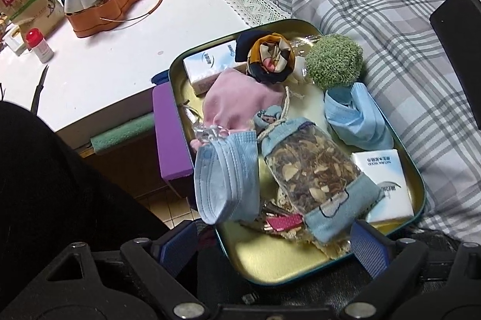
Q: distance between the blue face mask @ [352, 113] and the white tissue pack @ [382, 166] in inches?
2.3 inches
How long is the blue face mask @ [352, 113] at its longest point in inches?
3.1 inches
